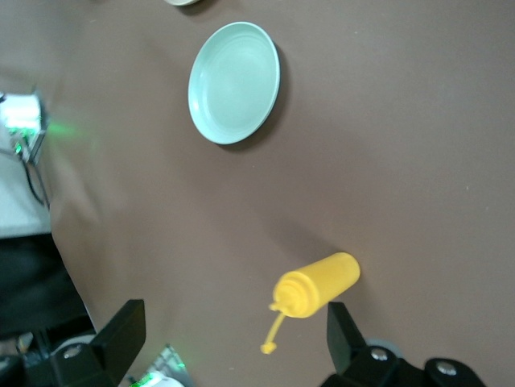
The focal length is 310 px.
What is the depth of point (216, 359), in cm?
58.2
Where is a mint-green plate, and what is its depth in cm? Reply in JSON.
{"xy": [233, 81], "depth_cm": 53.7}
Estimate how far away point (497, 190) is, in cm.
32.8
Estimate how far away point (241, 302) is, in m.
0.54
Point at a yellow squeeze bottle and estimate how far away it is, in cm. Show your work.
Position in the image: (318, 286)
Edge pixels: (283, 275), (315, 313)
Apparent size = √((315 − 283)² + (313 − 275)²) = 50 px
True size ≈ 4.8 cm
Distance = focal length × true size / apparent size = 310 × 4.8 / 50 = 29.8 cm
